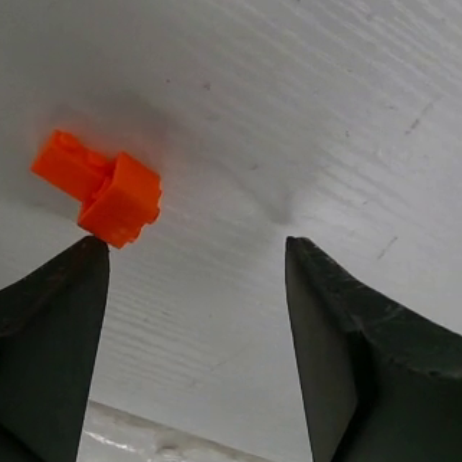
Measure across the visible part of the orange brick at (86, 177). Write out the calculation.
Actual span ≈ 3.3 cm
Edges: (41, 148), (153, 222)
Apparent span = sqrt((153 - 41)^2 + (222 - 148)^2) = 134 px
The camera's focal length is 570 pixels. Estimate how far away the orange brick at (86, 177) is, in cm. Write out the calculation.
Distance = focal length * actual span / apparent span = 570 * 3.3 / 134 = 14.0 cm
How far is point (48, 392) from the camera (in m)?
0.10
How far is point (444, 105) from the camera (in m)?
0.14
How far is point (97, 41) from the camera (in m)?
0.13
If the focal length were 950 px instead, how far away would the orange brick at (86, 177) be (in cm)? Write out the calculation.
Distance = focal length * actual span / apparent span = 950 * 3.3 / 134 = 23.4 cm
